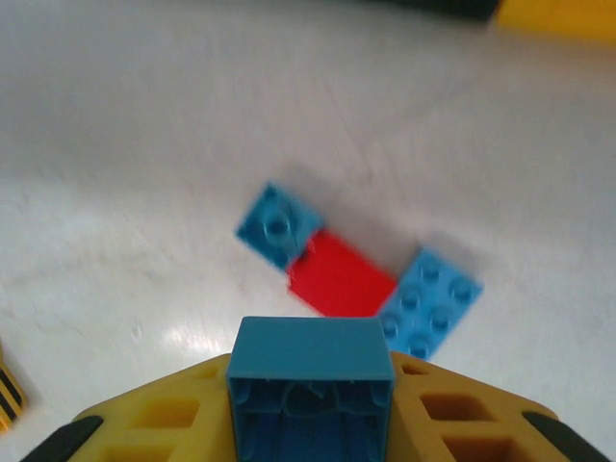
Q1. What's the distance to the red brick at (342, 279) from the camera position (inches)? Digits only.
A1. 6.5

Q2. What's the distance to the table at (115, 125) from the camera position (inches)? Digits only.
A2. 8.4

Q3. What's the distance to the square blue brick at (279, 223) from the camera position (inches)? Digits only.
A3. 7.1

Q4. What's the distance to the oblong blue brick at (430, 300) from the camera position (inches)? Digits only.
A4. 6.7

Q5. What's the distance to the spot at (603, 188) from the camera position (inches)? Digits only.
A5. 6.7

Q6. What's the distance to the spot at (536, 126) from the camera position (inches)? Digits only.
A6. 6.8

